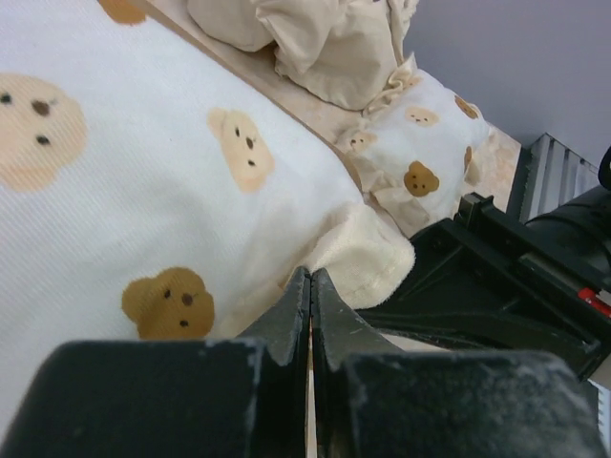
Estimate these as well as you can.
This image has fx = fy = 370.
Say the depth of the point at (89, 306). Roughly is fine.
13 cm
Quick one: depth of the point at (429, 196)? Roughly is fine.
40 cm
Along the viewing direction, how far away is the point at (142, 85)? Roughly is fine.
14 cm
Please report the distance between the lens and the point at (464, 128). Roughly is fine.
43 cm
